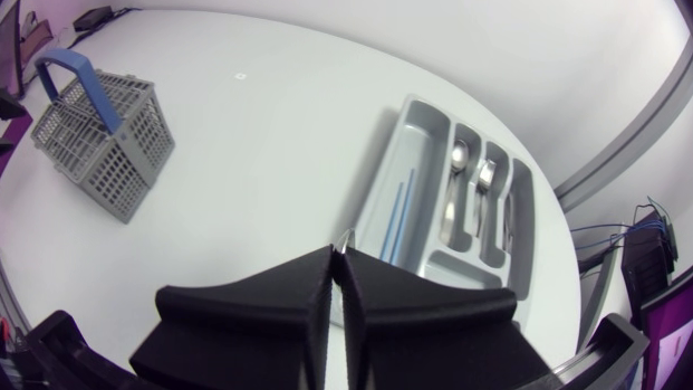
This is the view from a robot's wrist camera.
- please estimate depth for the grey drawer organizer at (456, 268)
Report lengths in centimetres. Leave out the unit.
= 29.7
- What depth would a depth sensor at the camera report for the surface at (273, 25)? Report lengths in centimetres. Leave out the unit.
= 52.6
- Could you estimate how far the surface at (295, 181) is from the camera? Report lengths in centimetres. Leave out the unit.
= 33.2
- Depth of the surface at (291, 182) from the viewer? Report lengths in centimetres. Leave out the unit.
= 33.0
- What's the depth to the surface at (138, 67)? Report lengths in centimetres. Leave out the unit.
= 37.1
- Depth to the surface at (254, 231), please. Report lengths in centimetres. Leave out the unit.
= 28.8
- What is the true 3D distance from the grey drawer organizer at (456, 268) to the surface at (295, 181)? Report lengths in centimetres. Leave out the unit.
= 24.2
